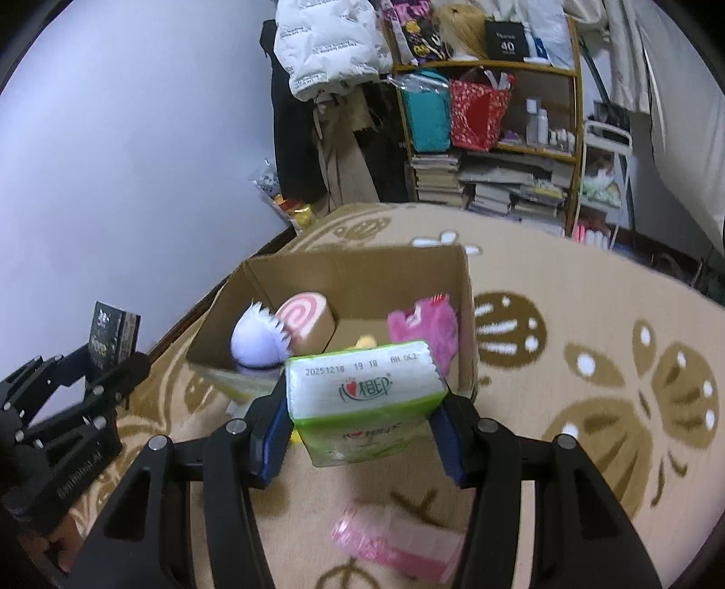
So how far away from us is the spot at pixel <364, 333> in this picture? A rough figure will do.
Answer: 0.33 m
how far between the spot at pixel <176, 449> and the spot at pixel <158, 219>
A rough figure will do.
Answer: 1.14 m
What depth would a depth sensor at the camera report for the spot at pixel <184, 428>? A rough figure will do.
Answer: 0.28 m
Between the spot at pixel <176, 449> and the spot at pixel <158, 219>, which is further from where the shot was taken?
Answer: The spot at pixel <158, 219>
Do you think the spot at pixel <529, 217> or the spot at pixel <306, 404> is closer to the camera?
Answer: The spot at pixel <306, 404>
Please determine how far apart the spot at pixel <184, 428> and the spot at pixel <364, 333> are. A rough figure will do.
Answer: 0.27 m
